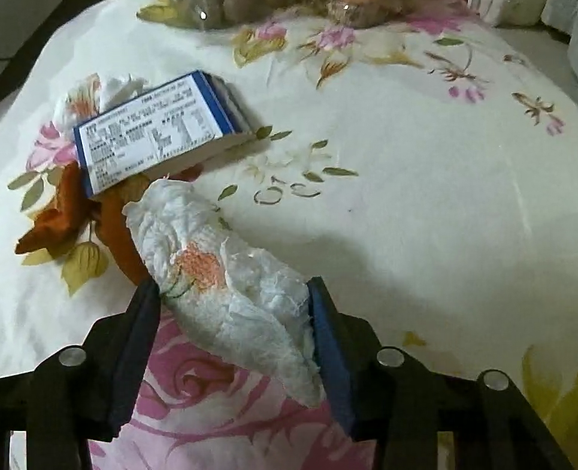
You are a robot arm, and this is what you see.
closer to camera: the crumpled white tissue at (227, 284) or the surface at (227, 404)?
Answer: the crumpled white tissue at (227, 284)
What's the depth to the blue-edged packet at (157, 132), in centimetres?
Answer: approximately 19.5 centimetres
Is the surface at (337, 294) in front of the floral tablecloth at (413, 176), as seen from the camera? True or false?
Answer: true
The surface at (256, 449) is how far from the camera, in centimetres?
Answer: approximately 13.4 centimetres
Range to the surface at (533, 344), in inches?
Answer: approximately 5.6 inches
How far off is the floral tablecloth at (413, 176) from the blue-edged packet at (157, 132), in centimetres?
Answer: approximately 14.6 centimetres
